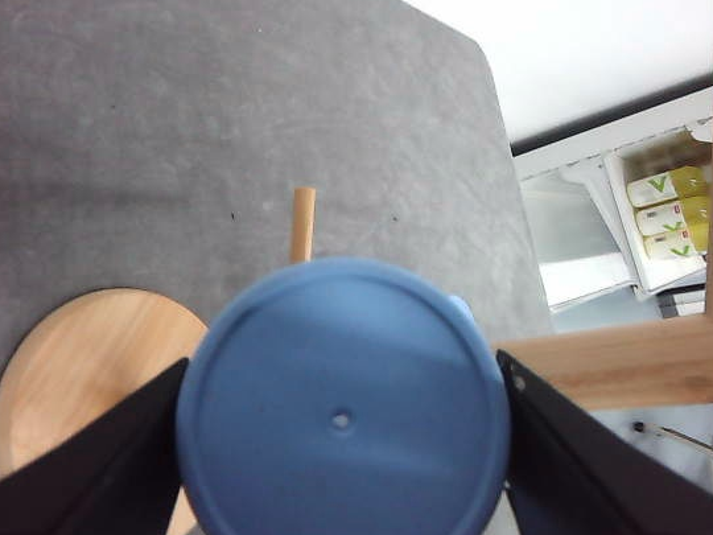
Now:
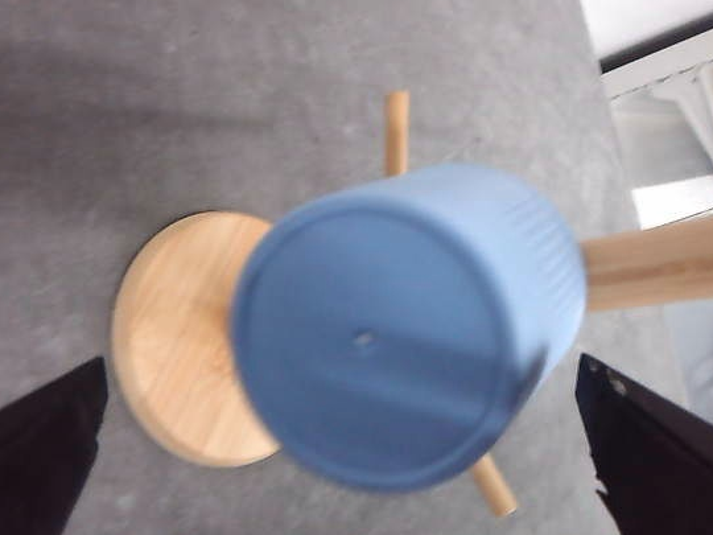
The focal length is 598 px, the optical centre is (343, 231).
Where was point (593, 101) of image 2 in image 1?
[505, 184]
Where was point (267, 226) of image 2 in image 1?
[174, 305]
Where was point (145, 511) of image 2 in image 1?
out of view
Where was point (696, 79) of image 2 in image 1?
[601, 166]
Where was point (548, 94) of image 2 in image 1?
[463, 177]
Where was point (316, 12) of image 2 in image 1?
[241, 91]
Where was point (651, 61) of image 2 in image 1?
[561, 146]
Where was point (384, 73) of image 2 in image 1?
[306, 152]
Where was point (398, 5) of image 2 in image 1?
[323, 88]
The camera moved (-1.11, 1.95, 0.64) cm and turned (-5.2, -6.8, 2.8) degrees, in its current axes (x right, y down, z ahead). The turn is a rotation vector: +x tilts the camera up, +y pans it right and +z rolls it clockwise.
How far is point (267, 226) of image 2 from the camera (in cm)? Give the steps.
Same point in image 1: (174, 305)
Lens distortion: small
Corrected for the turn = (174, 305) rotated by (5.2, 6.8, -2.8) degrees = (252, 255)
Parallax in y = 255 - 226 = 29 px
Pixels from centre = 255 - 231 = 24 px
Depth = (focal length × move down - pixels from centre × move ahead) / parallax = (598 × 1.95 - 24 × 0.64) / 29 = (1166.1 - 15.36) / 29 = 1150.74 / 29 = 39.7 cm
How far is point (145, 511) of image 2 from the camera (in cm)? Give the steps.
Same point in image 1: out of view, so can't triangulate
Depth ≈ 31.6 cm
